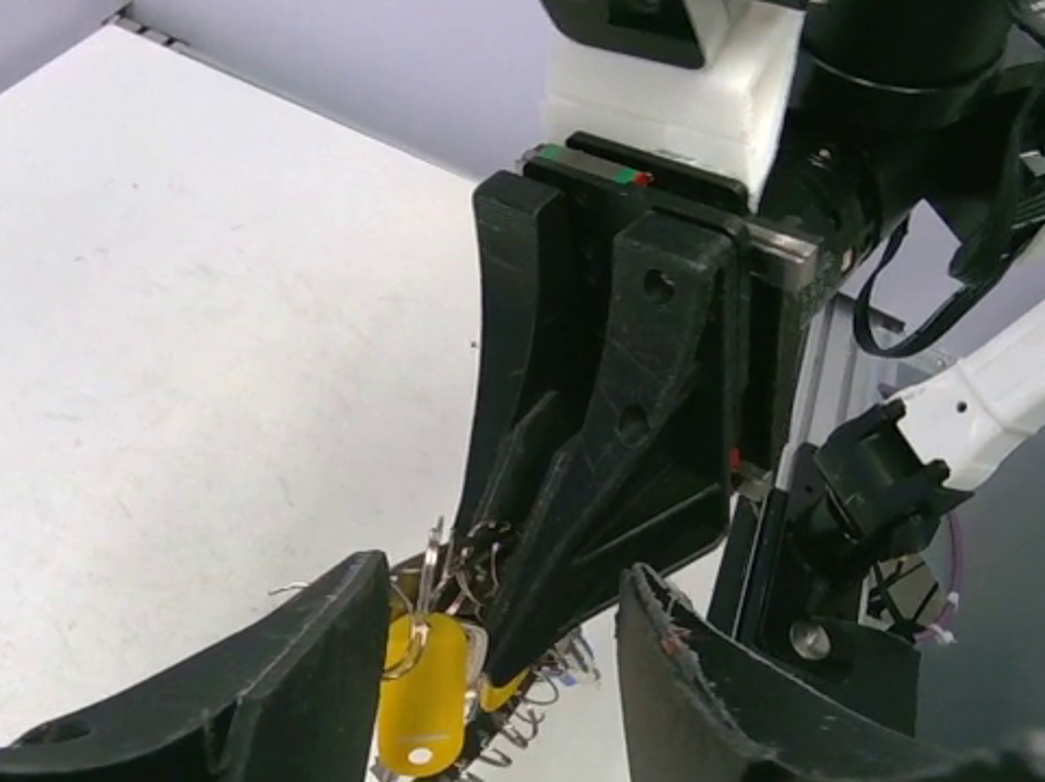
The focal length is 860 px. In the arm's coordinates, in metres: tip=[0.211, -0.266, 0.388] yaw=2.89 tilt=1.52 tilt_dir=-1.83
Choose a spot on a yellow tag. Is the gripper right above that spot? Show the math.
Yellow tag: at (418, 702)
Spot straight below the gripper: (436, 731)
Gap right in the picture ≈ -0.005 m
Gap up in the picture ≈ 0.005 m
Picture right, in the arm's axes = (cos(yaw), sin(yaw)) = (cos(2.89), sin(2.89)) = (-0.969, 0.249)
Picture up, in the arm's axes = (-sin(yaw), cos(yaw)) = (-0.249, -0.969)
Move = gap right · picture right + gap up · picture up = -0.005 · (-0.969, 0.249) + 0.005 · (-0.249, -0.969) = (0.004, -0.006) m
New position = tip + move = (0.211, -0.266) + (0.004, -0.006) = (0.215, -0.272) m
Length of the move = √(0.004² + (-0.006)²) = 0.007 m
Lined up (within 0.02 m)? 0.007 < 0.02, so yes
